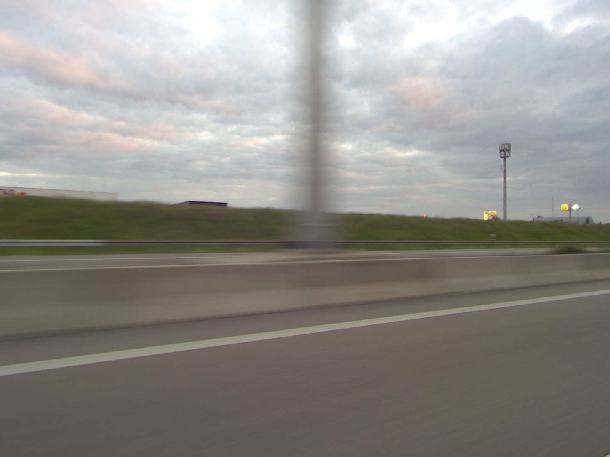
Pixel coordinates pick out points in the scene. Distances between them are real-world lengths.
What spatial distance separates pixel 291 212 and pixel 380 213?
529 inches

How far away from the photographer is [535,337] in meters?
6.31

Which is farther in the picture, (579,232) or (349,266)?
(579,232)

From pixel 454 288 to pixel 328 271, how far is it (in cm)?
360

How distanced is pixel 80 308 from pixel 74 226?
75.5 ft

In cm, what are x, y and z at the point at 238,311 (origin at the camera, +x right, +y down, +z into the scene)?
(-108, 128, 650)

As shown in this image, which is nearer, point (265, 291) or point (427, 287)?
point (265, 291)

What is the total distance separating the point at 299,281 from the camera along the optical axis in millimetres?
7432

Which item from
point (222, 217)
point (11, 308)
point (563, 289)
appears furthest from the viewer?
point (222, 217)

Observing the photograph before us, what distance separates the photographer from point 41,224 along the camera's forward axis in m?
24.4

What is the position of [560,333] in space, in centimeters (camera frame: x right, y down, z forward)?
(390, 154, 662)

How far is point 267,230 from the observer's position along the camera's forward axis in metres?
33.6

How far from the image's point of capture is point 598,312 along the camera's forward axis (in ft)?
28.1

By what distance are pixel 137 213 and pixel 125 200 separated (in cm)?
235

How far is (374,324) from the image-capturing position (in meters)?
6.67

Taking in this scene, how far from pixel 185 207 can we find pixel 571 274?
87.0 ft

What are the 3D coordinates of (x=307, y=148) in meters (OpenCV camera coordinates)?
(0.04, -1.62, 8.62)

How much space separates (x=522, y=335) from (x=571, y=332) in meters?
0.99

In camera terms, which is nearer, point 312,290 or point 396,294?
point 312,290

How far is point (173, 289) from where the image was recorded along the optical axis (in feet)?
20.0

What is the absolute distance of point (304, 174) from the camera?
881 centimetres

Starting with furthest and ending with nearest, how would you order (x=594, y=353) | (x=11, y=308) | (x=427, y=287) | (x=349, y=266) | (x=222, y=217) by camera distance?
(x=222, y=217) → (x=427, y=287) → (x=349, y=266) → (x=594, y=353) → (x=11, y=308)

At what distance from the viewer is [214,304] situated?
6.39m
